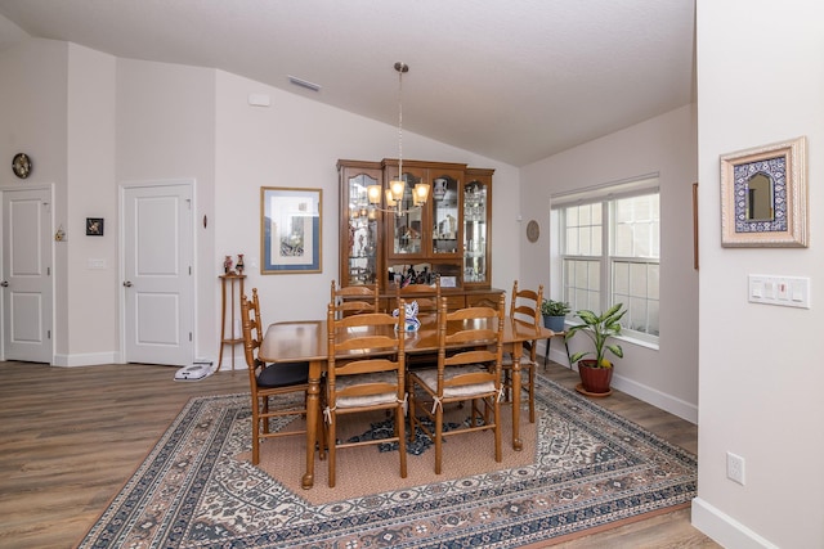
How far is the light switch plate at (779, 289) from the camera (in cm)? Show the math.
Edges: (748, 289), (810, 293)
Actual span ≈ 24.7 cm
Apparent span = √((810 − 748)² + (293 − 289)²) = 62 px
Focal length ≈ 400 px
Distance from the camera = focal length × actual span ÷ apparent span = 400 × 24.7 ÷ 62 = 159.4 cm
